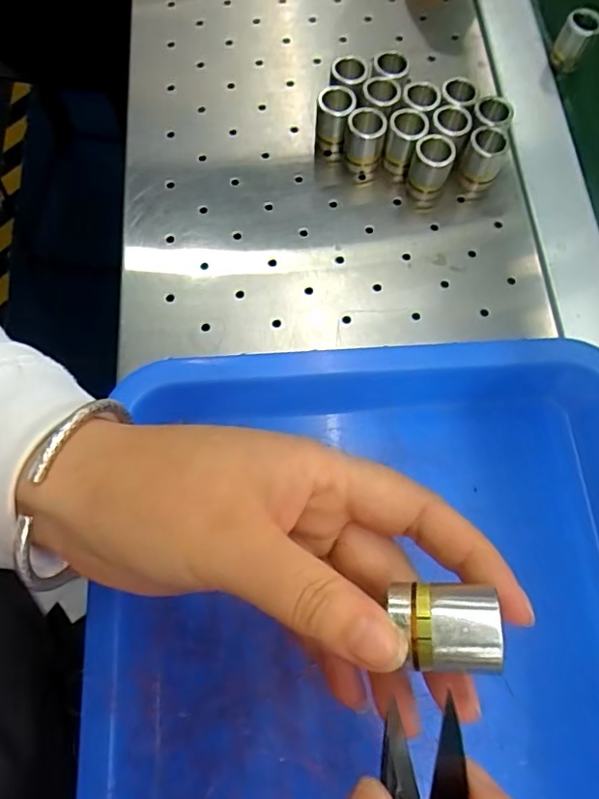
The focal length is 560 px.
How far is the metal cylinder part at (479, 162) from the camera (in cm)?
33.7
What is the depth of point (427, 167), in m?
0.324
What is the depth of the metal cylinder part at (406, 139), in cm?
33.9
